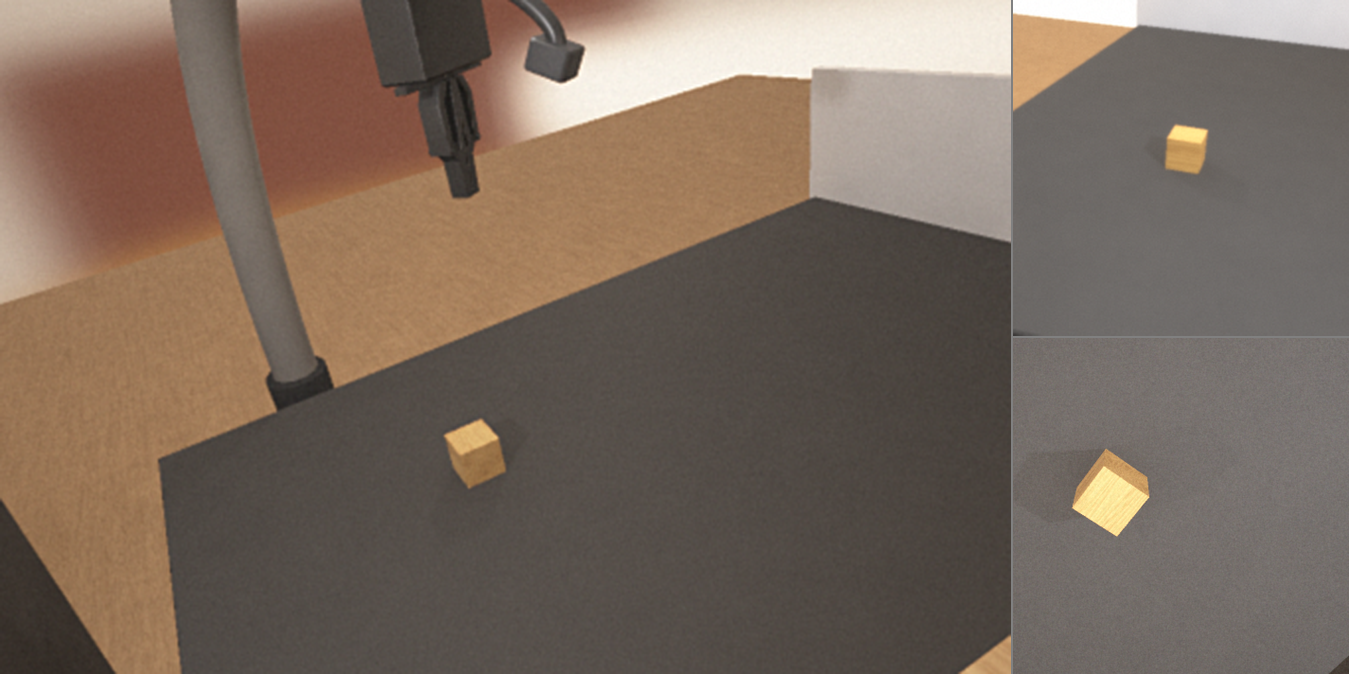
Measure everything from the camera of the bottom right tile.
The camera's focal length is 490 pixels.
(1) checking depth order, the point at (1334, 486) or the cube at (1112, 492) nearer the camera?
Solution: Looks like the cube at (1112, 492).
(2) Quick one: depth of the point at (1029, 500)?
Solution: Estimated at 43.5 cm.
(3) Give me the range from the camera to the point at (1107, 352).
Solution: 38.9 cm, roughly.
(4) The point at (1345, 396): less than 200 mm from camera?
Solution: nope
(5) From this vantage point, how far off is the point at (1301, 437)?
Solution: Roughly 43.7 cm from the viewpoint.
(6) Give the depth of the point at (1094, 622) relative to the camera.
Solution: It's 49.9 cm away.
